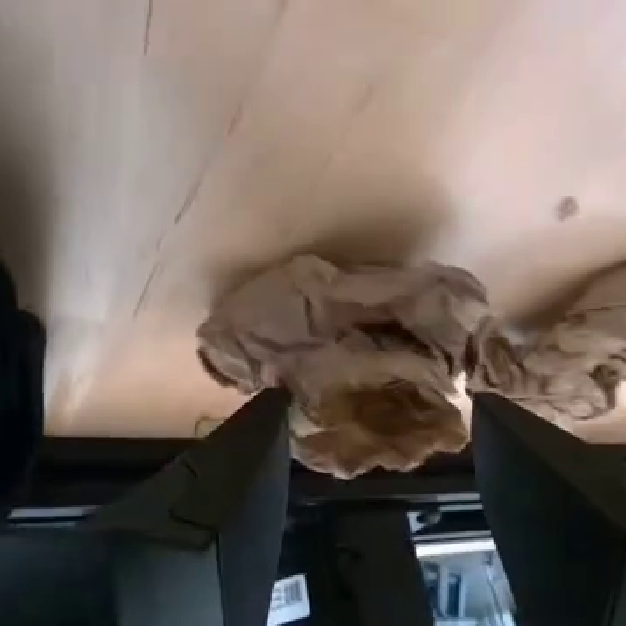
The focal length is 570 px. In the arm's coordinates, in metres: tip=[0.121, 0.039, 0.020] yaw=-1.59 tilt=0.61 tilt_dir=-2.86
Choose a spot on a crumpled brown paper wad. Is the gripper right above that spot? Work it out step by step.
Crumpled brown paper wad: at (363, 362)
Spot straight below the gripper: (386, 402)
Offset right in the image ~ -0.003 m
Offset up in the image ~ 0.007 m
Image right, in the arm's axes = (cos(yaw), sin(yaw)) = (cos(-1.59), sin(-1.59)) = (-0.019, -1.000)
Image up, in the arm's axes = (-sin(yaw), cos(yaw)) = (1.000, -0.019)
Move = offset right * image right + offset up * image up = -0.003 * (-0.019, -1.000) + 0.007 * (1.000, -0.019) = (0.007, 0.003) m
Goal = tip + move = (0.121, 0.039) + (0.007, 0.003) = (0.128, 0.042) m
Distance to move = sqrt(0.007**2 + 0.003**2) = 0.008 m
Lined up (within 0.02 m)? 0.008 < 0.02, so yes
